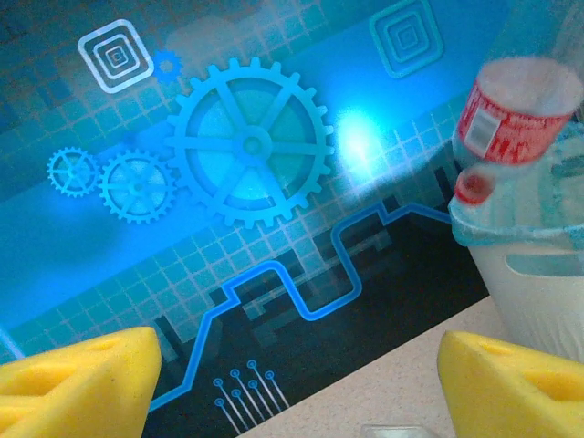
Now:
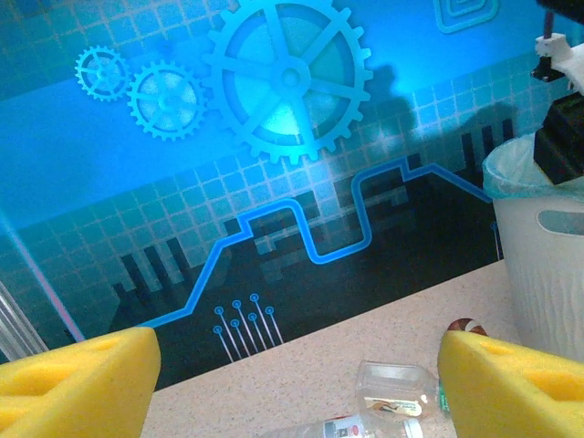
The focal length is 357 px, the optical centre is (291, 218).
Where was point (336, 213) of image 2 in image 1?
[320, 268]
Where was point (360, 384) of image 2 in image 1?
out of view
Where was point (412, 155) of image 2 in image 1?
[388, 198]
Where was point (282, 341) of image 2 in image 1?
[288, 405]
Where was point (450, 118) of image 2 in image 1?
[419, 156]
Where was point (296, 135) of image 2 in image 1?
[267, 198]
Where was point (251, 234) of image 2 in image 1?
[238, 301]
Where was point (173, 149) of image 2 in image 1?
[149, 230]
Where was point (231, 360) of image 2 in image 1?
[238, 432]
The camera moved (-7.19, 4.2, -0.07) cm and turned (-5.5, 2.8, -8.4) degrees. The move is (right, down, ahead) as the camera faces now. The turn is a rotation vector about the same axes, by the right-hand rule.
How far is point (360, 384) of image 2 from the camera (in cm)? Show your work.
Match in image 1: out of view, so can't triangulate
Depth ≈ 52.0 cm
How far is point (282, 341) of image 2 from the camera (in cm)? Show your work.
Match in image 1: (288, 405)
Lens distortion: small
Corrected for the turn = (288, 405) rotated by (5.5, -2.8, 8.4) degrees = (247, 360)
Disparity in x = 247 − 282 = -35 px
Pixels from centre = 247 − 291 = -44 px
Depth = (focal length × move right − pixels from centre × move ahead) ÷ disparity = (357 × (-7.19) − (-44) × (-0.07)) ÷ (-35) = (-2566.83 − 3.08) ÷ (-35) = -2569.91 ÷ (-35) = 73.4 cm
